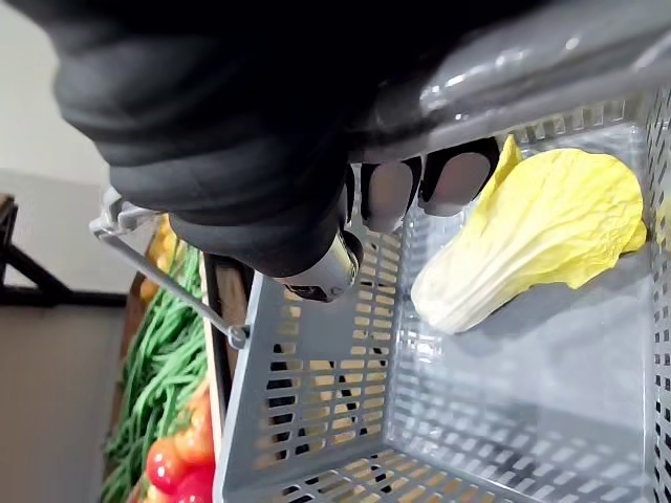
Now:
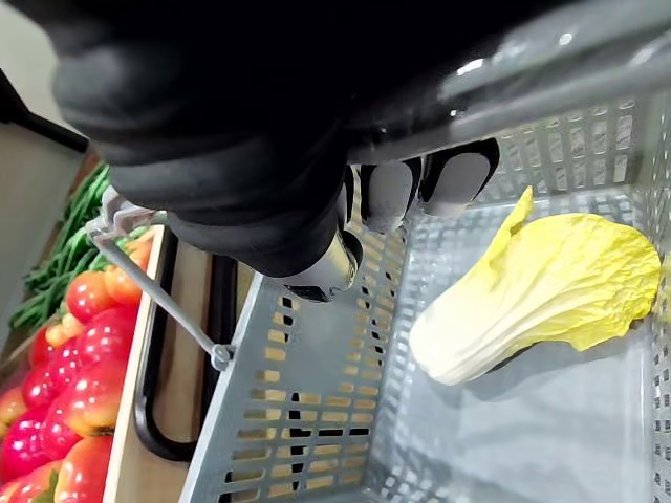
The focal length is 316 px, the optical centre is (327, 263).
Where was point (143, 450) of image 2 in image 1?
out of view
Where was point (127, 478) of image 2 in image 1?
out of view
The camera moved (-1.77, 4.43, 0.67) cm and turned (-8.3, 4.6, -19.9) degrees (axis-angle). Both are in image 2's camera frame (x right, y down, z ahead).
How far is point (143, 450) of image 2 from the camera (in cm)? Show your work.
Match in image 1: out of view, so can't triangulate
Depth ~ 27.0 cm
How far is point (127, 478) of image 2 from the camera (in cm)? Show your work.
Match in image 1: out of view, so can't triangulate
Depth ~ 25.2 cm
